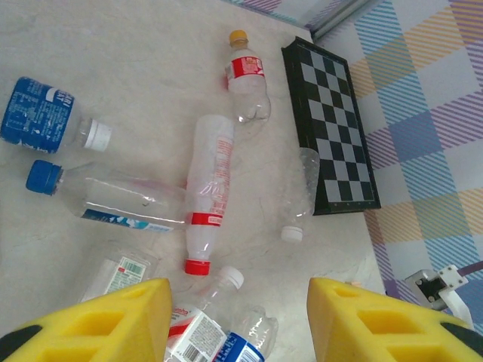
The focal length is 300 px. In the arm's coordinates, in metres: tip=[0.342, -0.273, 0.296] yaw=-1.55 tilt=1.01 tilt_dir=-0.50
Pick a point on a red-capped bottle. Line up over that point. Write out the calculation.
Red-capped bottle: pixel (212, 197)
Spot straight below the gripper: (70, 295)
Error right in the picture ≈ 0.128 m
Error up in the picture ≈ 0.114 m
Picture right, in the arm's axes = (cos(yaw), sin(yaw)) = (cos(-1.55), sin(-1.55)) = (0.021, -1.000)
Picture up, in the arm's axes = (-sin(yaw), cos(yaw)) = (1.000, 0.021)
Move = error right × picture right + error up × picture up = 0.128 × (0.021, -1.000) + 0.114 × (1.000, 0.021) = (0.117, -0.126) m
Target = tip + move = (0.342, -0.273) + (0.117, -0.126) = (0.459, -0.399) m
Length of the move = √(0.117² + (-0.126)²) = 0.172 m
Lined up already (within 0.02 m)? 0.172 ≥ 0.02, so no
